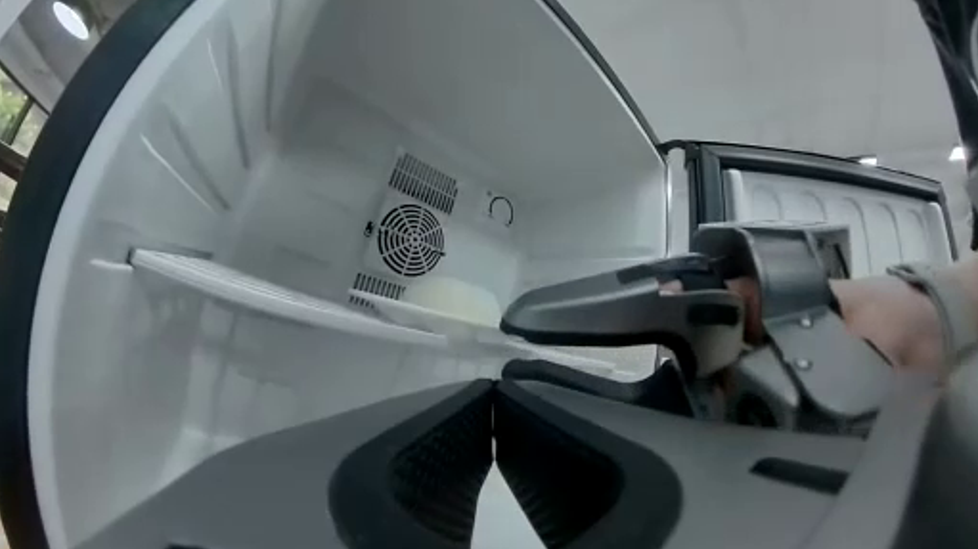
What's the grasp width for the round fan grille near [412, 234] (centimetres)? Around 7.6cm
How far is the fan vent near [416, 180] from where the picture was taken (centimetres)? Around 32.9cm
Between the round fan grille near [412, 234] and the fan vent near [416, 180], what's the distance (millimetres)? Around 64mm
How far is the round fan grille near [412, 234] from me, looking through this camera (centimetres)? Around 32.0cm
